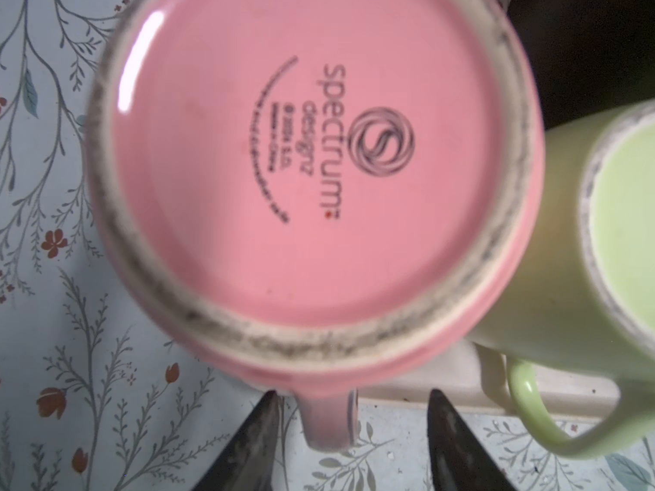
1. Suppose the image were accidentally flipped top-to-bottom. On which side of centre would the handle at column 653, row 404 then be, left or right?
A. right B. left
A. right
2. If the picture were flipped upside down, would the mug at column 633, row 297 be above the handle?
A. no B. yes
A. no
3. With a dark bar growing down from the image's top, would the handle stay uncovered longer than the mug?
A. yes B. no
A. yes
4. Seen from the wrist camera, should the robot steer its gripper right or left to retreat from the handle?
A. left B. right
A. left
